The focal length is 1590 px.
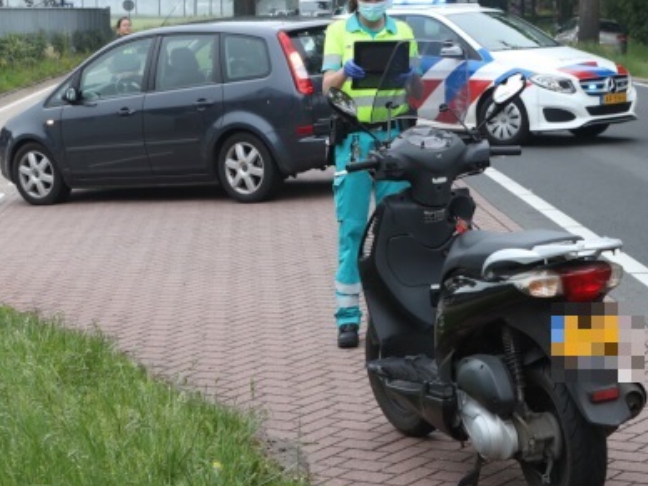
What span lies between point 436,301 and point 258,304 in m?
3.58

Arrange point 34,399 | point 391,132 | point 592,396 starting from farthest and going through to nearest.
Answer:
point 391,132, point 34,399, point 592,396

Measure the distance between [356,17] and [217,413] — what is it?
2606 mm

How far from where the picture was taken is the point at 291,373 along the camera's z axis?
26.0ft

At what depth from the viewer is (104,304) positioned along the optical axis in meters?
9.96

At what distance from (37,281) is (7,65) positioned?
31983 mm

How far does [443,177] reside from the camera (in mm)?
6510

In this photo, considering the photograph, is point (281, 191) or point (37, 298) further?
point (281, 191)

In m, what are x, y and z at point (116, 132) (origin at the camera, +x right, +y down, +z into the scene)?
(-1.99, -1.06, 15.60)

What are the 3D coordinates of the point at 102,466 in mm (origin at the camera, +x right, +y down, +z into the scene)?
(-732, 744, 5353)

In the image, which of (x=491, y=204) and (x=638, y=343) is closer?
(x=638, y=343)

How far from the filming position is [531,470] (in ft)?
18.6

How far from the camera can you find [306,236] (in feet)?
42.2

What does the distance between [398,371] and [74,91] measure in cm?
1003

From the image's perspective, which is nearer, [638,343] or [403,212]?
[638,343]

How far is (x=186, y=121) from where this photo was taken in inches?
601

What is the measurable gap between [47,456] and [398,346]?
5.71 feet

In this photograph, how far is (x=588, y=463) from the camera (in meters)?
5.37

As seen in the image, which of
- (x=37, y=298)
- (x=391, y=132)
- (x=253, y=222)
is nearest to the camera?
(x=391, y=132)

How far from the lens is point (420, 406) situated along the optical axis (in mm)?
6094

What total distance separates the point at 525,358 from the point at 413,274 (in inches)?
44.9

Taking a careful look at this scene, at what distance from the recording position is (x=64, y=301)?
398 inches

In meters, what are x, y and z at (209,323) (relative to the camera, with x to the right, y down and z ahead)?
(-0.66, 0.46, 9.26)
